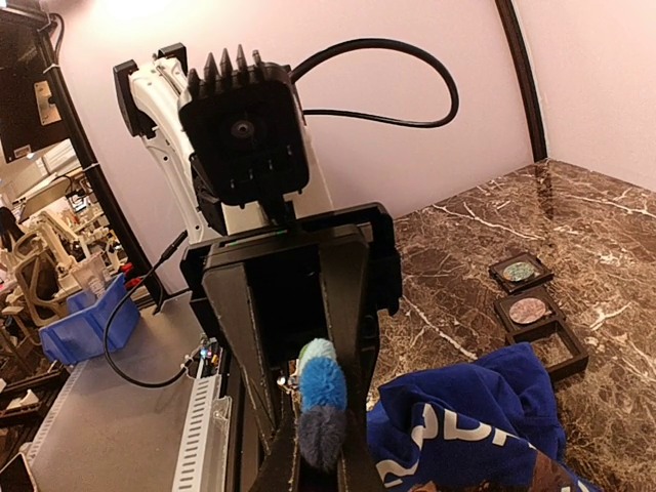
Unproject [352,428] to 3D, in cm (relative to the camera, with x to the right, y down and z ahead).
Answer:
(0.8, 4.5, 7.9)

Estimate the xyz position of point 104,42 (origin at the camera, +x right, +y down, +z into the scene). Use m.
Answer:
(-0.453, -0.430, 0.557)

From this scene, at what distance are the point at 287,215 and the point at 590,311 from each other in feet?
1.22

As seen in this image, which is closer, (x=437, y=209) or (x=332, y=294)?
(x=332, y=294)

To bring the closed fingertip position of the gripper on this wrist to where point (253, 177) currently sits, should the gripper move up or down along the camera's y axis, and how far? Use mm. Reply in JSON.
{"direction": "up", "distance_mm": 76}

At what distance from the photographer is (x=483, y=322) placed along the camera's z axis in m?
0.39

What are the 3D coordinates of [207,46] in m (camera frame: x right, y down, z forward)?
(-0.221, -0.396, 0.595)

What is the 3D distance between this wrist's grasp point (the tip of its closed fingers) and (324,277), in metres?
0.06

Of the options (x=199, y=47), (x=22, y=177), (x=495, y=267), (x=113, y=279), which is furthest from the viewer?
(x=22, y=177)

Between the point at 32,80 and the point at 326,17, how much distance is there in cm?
72.3

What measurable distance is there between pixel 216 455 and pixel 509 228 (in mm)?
553

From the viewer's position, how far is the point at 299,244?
148 millimetres

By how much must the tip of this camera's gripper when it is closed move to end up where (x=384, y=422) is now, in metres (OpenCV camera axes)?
(0.041, 0.058, 0.105)

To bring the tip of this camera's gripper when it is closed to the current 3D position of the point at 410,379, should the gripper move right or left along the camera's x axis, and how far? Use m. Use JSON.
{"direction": "right", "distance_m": 0.062}

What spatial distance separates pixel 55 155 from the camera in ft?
11.37

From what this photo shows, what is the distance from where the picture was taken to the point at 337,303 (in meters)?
0.13

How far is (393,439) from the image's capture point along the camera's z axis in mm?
169

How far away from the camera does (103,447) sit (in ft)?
1.28

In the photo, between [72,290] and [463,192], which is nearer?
[463,192]

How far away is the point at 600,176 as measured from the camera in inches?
21.82

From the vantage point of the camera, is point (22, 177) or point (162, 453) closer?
point (162, 453)

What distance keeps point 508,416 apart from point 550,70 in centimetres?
74.5

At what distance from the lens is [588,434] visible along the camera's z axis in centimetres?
20.8

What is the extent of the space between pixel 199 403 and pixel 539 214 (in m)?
0.62

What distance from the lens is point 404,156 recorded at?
0.71 metres

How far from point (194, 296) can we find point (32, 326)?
3.09 metres

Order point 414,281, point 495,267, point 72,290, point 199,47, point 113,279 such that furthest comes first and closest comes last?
point 72,290 > point 113,279 > point 199,47 > point 414,281 > point 495,267
